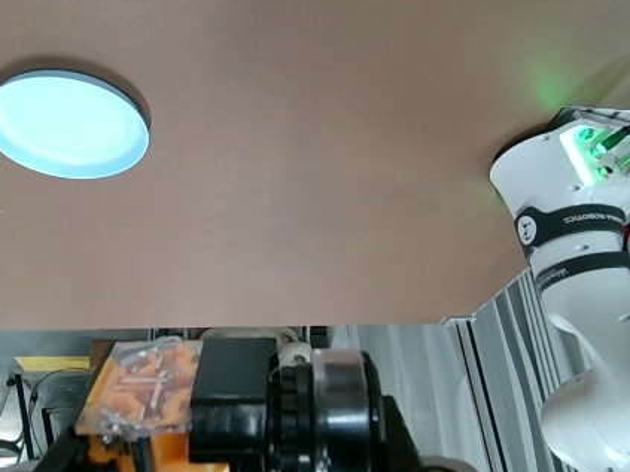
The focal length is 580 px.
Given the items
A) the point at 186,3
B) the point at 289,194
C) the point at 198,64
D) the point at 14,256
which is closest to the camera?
the point at 186,3

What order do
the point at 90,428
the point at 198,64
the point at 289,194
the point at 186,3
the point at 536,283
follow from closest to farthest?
the point at 90,428 → the point at 186,3 → the point at 198,64 → the point at 536,283 → the point at 289,194

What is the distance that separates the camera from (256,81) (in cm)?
62.6

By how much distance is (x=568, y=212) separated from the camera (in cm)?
71.4

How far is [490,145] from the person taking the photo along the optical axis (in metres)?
0.778

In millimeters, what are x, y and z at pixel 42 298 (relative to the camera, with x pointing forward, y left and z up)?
(1069, 519, -119)

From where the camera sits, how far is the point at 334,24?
569 millimetres

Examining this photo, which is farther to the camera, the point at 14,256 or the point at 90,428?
the point at 14,256

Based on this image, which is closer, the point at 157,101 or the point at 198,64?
the point at 198,64

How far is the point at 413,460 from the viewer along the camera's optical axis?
124mm

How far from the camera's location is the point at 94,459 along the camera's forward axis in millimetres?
131

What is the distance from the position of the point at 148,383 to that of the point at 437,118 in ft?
2.104

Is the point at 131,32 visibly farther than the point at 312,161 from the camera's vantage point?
No

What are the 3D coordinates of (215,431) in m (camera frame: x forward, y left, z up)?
(0.120, 0.021, -0.040)

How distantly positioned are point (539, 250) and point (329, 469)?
65.9 cm

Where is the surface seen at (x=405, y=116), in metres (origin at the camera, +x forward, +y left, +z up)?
(0.708, -0.110, 0.146)

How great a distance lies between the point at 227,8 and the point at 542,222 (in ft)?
1.502

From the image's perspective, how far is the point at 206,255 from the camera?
3.205 ft

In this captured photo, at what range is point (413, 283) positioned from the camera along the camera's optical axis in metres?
1.160

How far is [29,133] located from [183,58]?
22.7 centimetres

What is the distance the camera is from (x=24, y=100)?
61.2cm

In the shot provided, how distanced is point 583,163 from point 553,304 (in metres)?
0.185

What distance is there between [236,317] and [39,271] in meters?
0.423
